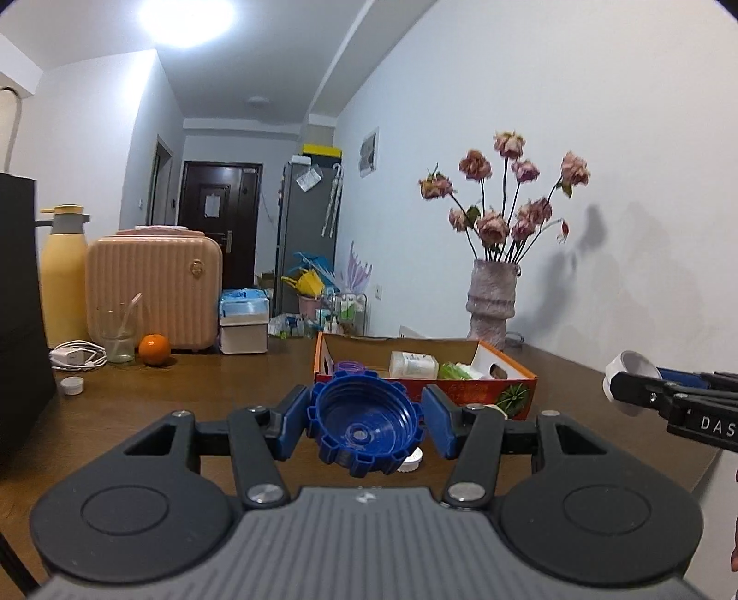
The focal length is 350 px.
Input: need width of the blue toothed cap
Output: 4.5 centimeters
Input: Can you tell how far the table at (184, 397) is from the camera?
Output: 45.0 centimeters
Input: In terms of distance to the camera, which is greater: the blue toothed cap or the cardboard box?
Output: the cardboard box
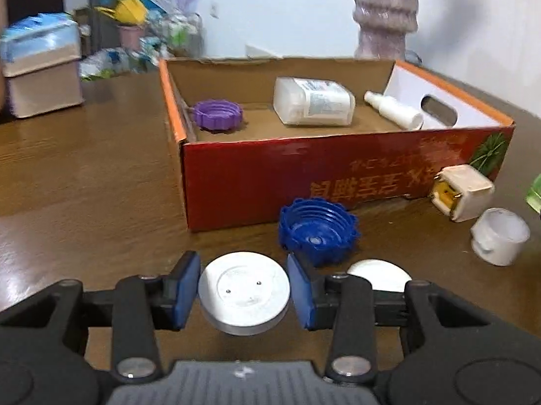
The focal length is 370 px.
Input: Can you tell how far the flat round white plastic lid is from the camera?
Output: 13.5 centimeters
Input: In terms of distance to the camera, which is greater: the blue ridged plastic cap at (319, 231) or the purple ridged plastic cap at (219, 115)?
Output: the purple ridged plastic cap
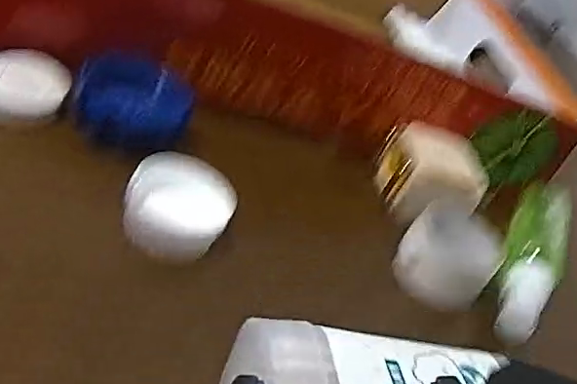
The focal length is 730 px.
Input: Can you tell how far the blue cap at (133, 114) is from the camera?
Output: 29.5 centimeters
Input: In terms of distance to the camera, which is greater: the white lid or the red cardboard box?
Output: the red cardboard box
